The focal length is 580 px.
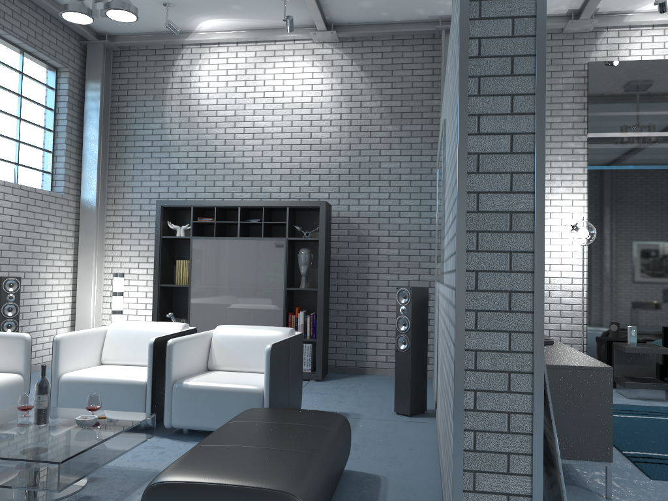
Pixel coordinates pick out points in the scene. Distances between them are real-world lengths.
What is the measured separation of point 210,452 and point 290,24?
187 inches

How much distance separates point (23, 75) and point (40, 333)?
2.84 m

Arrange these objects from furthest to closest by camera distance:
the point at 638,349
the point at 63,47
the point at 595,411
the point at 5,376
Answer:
the point at 63,47
the point at 638,349
the point at 5,376
the point at 595,411

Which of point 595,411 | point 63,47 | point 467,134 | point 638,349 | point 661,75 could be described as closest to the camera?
point 467,134

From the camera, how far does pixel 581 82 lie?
252 inches

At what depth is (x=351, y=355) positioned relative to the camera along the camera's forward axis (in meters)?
6.66

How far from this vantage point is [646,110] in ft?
20.2

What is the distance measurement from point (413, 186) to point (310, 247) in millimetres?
1370

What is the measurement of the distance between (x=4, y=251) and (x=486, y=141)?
17.7 feet

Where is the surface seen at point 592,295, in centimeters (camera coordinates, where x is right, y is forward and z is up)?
(274, 615, -48)

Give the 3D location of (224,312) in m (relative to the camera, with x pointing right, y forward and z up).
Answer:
(-1.20, 6.31, -0.67)

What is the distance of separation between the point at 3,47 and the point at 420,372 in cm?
535

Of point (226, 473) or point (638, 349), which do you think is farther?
point (638, 349)

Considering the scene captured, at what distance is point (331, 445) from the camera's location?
278 cm

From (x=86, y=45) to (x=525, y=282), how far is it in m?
6.77

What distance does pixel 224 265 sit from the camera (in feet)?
20.8

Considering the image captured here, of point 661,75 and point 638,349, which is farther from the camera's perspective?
point 661,75

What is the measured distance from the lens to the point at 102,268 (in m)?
7.07

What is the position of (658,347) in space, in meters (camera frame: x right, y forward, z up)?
(3.15, 5.62, -0.94)

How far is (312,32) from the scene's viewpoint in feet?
21.5

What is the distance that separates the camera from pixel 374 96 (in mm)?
6758

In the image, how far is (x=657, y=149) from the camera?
6.11m
